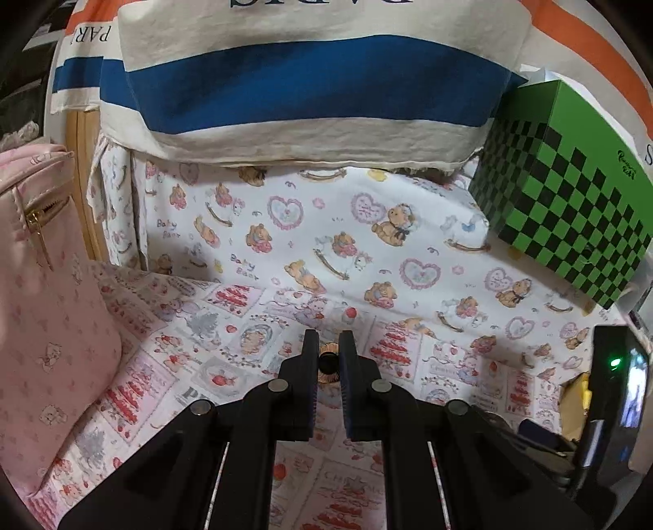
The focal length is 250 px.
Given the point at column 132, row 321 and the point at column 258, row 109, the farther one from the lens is the point at column 132, row 321.
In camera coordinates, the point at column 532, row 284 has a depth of 17.0 cm.
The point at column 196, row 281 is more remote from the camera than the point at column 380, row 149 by 9.9 cm.
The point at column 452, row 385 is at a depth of 19.9 cm.
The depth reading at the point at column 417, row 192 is 17.8 cm.
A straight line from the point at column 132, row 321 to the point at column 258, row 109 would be 21.4 cm long.
